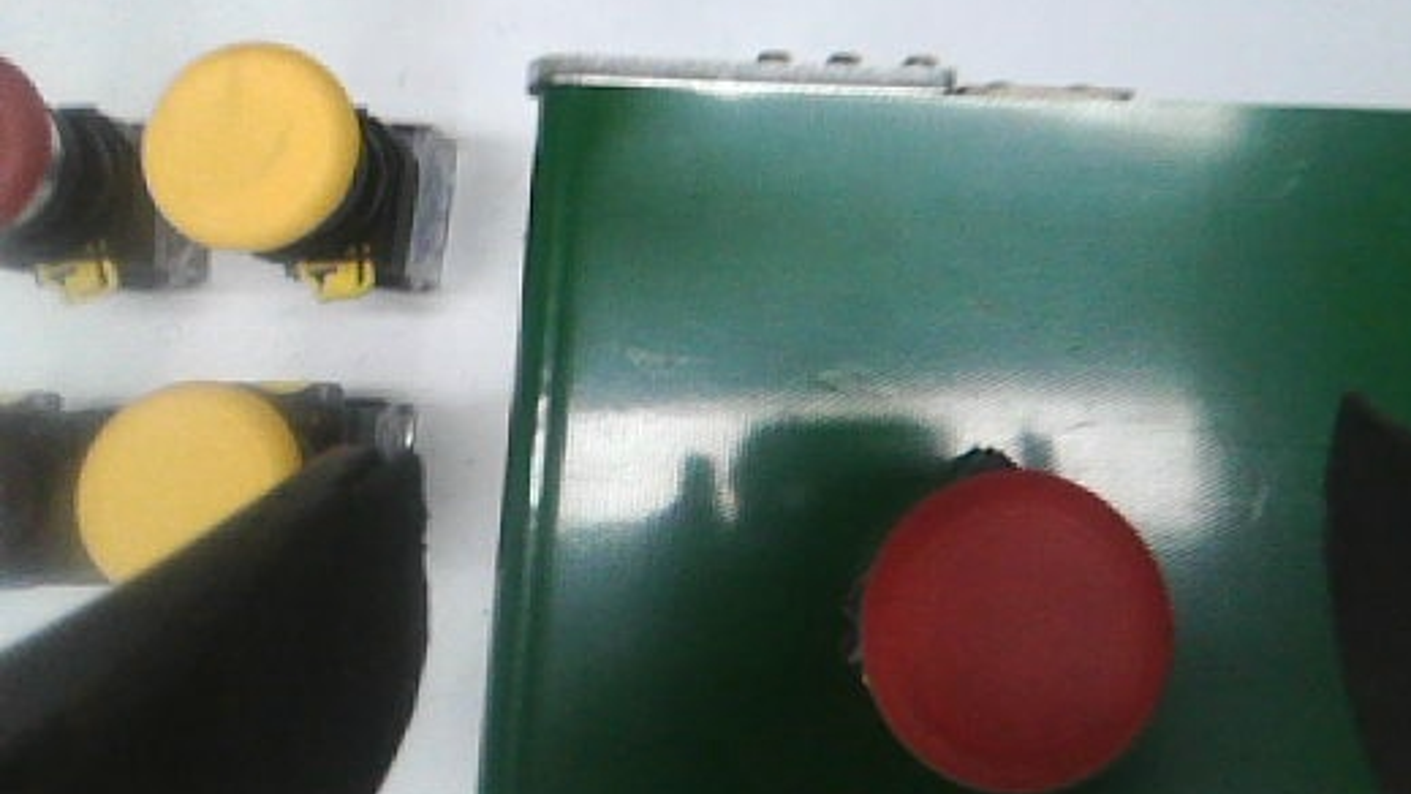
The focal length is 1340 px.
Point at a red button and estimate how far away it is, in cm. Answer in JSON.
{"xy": [1012, 629], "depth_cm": 14.8}
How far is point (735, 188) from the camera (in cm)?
24.4
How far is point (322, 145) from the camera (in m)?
0.243
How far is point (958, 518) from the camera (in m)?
0.153
